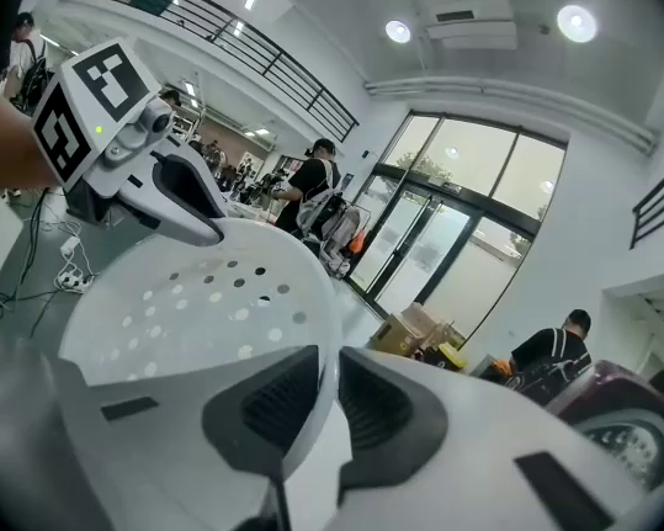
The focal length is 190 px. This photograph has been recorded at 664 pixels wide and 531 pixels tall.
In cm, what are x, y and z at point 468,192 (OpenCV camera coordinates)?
(230.0, -120.0, 256.7)

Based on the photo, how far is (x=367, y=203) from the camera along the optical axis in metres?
4.04

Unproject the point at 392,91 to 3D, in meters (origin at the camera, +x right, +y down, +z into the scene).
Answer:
(1.489, -4.246, 3.373)

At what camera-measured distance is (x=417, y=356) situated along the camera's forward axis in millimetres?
2367

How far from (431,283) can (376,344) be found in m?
1.37

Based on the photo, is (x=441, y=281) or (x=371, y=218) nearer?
(x=441, y=281)

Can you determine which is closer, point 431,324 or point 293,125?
point 431,324

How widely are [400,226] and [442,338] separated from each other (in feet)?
6.91

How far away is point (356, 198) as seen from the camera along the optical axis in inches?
166.40

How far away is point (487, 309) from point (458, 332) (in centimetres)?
52.7

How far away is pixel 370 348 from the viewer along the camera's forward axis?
2257 millimetres

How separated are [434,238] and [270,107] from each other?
13.604 feet

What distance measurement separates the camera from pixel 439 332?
2.47 meters

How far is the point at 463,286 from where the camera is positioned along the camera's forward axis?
2.48 metres

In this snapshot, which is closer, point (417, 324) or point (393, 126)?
point (417, 324)

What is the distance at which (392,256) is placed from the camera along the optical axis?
3.41 meters

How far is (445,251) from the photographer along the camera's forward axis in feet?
9.09

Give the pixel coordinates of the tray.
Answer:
(203, 309)
